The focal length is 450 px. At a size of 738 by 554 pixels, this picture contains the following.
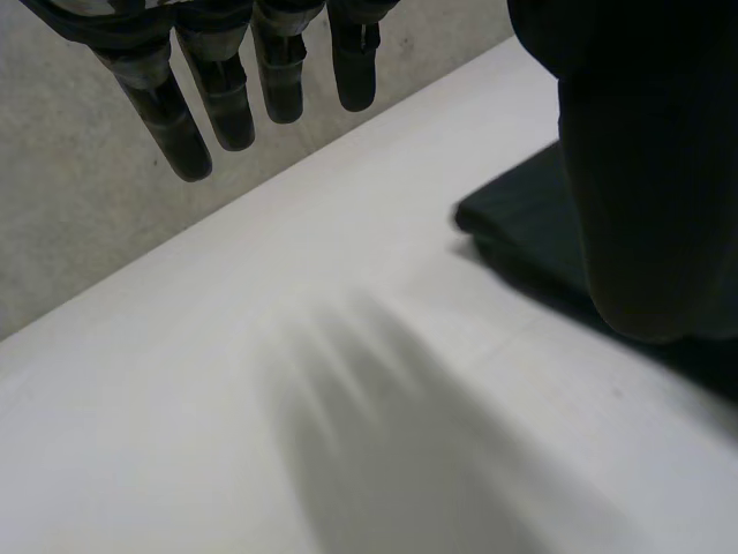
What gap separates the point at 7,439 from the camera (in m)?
0.417

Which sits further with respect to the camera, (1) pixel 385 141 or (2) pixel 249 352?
(1) pixel 385 141

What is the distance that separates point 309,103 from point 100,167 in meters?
0.304

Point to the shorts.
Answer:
[520,219]

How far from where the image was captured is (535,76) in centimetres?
62.8

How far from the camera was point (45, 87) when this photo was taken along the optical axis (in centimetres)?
54.5

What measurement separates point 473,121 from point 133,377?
0.501 metres

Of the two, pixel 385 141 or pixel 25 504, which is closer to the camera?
pixel 25 504

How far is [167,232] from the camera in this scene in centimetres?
66.0

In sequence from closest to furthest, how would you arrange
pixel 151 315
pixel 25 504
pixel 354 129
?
pixel 25 504 < pixel 151 315 < pixel 354 129

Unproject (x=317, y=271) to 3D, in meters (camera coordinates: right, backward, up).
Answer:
(-0.052, -0.455, 0.009)

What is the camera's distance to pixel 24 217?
0.582m

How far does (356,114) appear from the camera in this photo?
2.359 ft

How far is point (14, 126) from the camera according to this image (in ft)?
1.788

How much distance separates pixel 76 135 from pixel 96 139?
0.022 meters

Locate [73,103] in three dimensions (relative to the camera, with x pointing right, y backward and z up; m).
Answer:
(-0.372, -0.562, 0.222)

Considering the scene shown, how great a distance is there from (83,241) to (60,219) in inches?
1.53

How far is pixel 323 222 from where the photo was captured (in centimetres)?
52.8
